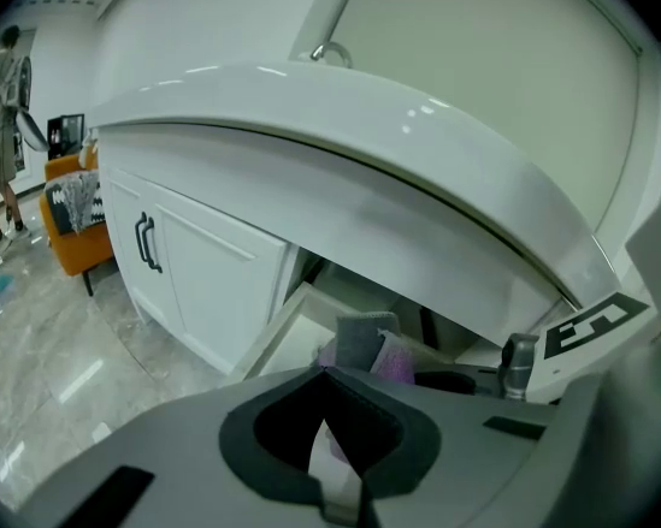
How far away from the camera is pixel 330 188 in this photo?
146 millimetres

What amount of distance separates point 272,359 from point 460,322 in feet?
0.741

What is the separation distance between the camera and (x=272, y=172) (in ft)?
0.502

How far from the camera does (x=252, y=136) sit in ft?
0.467

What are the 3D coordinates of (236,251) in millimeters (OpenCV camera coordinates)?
(-114, -16, 206)

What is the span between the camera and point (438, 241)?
138 mm

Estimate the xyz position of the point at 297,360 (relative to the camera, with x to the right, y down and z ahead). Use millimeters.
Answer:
(-43, 130, 223)

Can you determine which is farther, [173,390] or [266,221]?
[173,390]

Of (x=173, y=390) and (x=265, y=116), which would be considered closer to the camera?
(x=265, y=116)

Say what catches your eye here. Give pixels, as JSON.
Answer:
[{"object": "dark handle", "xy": [149, 243]}]

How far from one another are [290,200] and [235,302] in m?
0.186

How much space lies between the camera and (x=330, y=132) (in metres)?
0.097

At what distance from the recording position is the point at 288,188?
0.512ft

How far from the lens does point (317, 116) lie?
0.094 meters

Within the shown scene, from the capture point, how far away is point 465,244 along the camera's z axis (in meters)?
0.131

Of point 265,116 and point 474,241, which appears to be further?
point 474,241

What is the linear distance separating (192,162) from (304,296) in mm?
221

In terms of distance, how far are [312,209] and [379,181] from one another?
0.062 m
